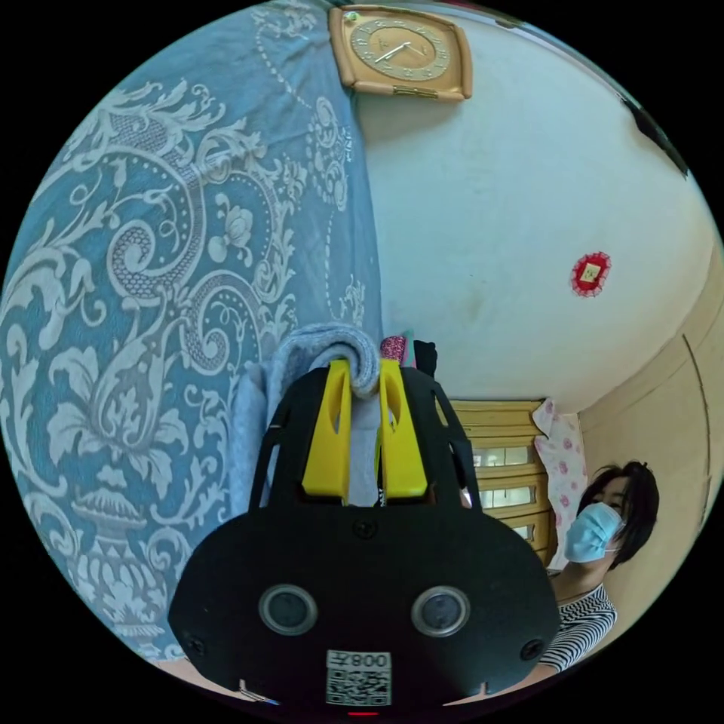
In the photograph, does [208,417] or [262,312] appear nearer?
[208,417]

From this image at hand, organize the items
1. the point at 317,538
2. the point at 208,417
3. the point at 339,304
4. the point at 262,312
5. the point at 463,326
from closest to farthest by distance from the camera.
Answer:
the point at 317,538, the point at 208,417, the point at 262,312, the point at 339,304, the point at 463,326

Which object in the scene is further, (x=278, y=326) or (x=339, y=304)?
(x=339, y=304)

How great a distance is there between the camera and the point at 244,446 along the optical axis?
15.5cm

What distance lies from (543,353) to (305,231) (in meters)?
1.800

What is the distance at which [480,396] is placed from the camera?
2.025 meters

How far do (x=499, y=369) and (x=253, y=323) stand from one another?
6.089ft

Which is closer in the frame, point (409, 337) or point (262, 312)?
point (262, 312)

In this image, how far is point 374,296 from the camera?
34.54 inches

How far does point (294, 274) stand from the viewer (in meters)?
0.254

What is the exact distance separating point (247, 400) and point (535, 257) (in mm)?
1215

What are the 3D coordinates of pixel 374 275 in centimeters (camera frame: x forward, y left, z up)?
(84.5, -4.4, 39.2)

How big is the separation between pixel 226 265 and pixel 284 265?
0.325 ft

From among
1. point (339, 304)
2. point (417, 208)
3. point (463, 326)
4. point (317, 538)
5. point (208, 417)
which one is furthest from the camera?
point (463, 326)

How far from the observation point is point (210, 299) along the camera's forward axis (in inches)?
5.09

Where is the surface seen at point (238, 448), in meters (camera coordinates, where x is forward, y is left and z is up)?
(0.153, 0.106, -0.067)

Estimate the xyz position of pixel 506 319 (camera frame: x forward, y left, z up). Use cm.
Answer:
(111.1, -87.6, 30.2)

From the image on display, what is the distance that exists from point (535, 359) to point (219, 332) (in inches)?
75.96

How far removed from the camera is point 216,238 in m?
0.122

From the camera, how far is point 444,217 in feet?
2.268

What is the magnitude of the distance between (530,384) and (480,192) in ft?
5.992

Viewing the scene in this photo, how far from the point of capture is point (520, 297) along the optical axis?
3.121 feet

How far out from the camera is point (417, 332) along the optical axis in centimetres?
133.5
